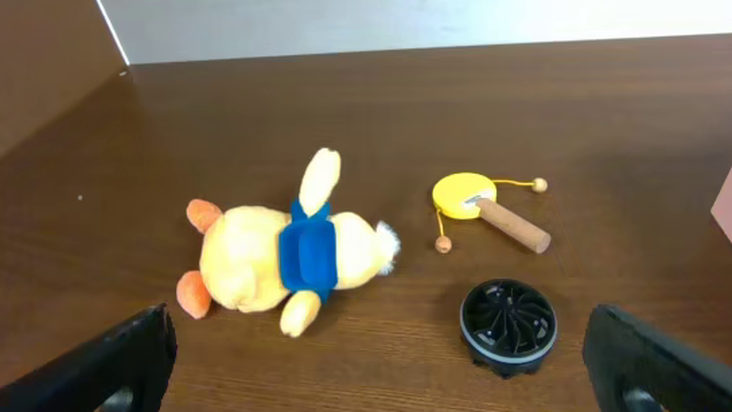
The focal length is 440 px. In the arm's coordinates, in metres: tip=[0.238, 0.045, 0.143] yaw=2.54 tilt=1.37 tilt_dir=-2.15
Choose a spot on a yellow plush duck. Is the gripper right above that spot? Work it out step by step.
Yellow plush duck: at (304, 253)
Spot straight below the gripper: below the image
Gap right in the image ≈ -0.059 m
Gap up in the image ≈ 0.123 m
Image right, in the arm's axes = (cos(yaw), sin(yaw)) = (cos(2.54), sin(2.54)) = (-0.824, 0.566)
Image up, in the arm's axes = (-sin(yaw), cos(yaw)) = (-0.566, -0.824)
Move = gap right · image right + gap up · image up = -0.059 · (-0.824, 0.566) + 0.123 · (-0.566, -0.824) = (-0.021, -0.135) m
Target = tip + move = (0.238, 0.045) + (-0.021, -0.135) = (0.217, -0.090) m
Length of the move = √((-0.021)² + (-0.135)²) = 0.137 m
Lined up (within 0.02 m)? 0.137 ≥ 0.02, so no
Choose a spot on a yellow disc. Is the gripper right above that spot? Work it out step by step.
Yellow disc: at (459, 187)
Spot straight below the gripper: below the image
Gap right in the image ≈ 0.044 m
Gap up in the image ≈ 0.215 m
Image right, in the arm's axes = (cos(yaw), sin(yaw)) = (cos(2.54), sin(2.54)) = (-0.824, 0.566)
Image up, in the arm's axes = (-sin(yaw), cos(yaw)) = (-0.566, -0.824)
Move = gap right · image right + gap up · image up = 0.044 · (-0.824, 0.566) + 0.215 · (-0.566, -0.824) = (-0.158, -0.152) m
Target = tip + move = (0.238, 0.045) + (-0.158, -0.152) = (0.080, -0.107) m
Length of the move = √((-0.158)² + (-0.152)²) = 0.219 m
Lined up (within 0.02 m)? 0.219 ≥ 0.02, so no
